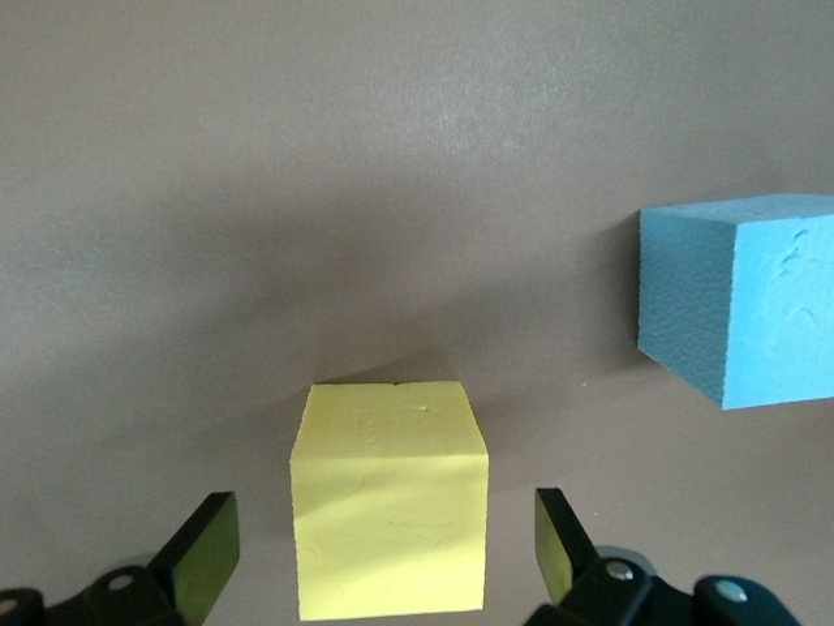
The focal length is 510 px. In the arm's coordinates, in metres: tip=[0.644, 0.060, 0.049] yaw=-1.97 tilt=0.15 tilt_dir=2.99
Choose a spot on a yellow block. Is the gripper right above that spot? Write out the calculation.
Yellow block: at (388, 463)
Where the gripper would land: (387, 498)
Gap right in the picture ≈ 0.002 m
Gap up in the picture ≈ 0.017 m
Picture right, in the arm's axes = (cos(yaw), sin(yaw)) = (cos(-1.97), sin(-1.97)) = (-0.389, -0.921)
Picture up, in the arm's axes = (-sin(yaw), cos(yaw)) = (0.921, -0.389)
Move = gap right · picture right + gap up · picture up = 0.002 · (-0.389, -0.921) + 0.017 · (0.921, -0.389) = (0.015, -0.008) m
Target = tip + move = (0.644, 0.060) + (0.015, -0.008) = (0.659, 0.052) m
Length of the move = √(0.015² + (-0.008)²) = 0.017 m
Lined up (within 0.02 m)? 0.017 < 0.02, so yes
